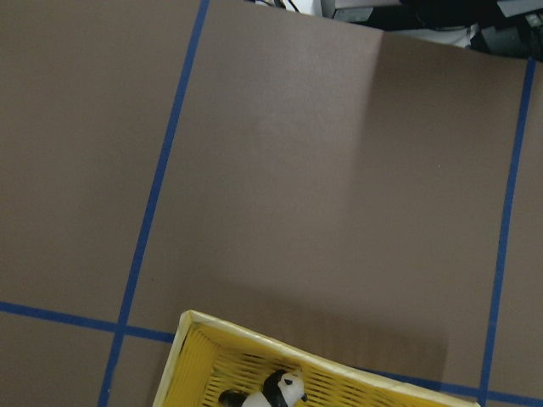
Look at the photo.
Operator: Need depth of the surface at (x=421, y=303) from the camera. Answer in centimetres.
Robot: The surface at (x=421, y=303) is at a depth of 43.3 centimeters.
Operator: How far off is the surface at (x=111, y=316) from whoever took this picture, in centimetres?
Robot: The range from the camera to the surface at (x=111, y=316) is 41.0 centimeters.
Operator: How far into the scene is the surface at (x=423, y=329), counting from the camera, in centimetres?
Robot: In camera coordinates, the surface at (x=423, y=329) has a depth of 43.1 centimeters.
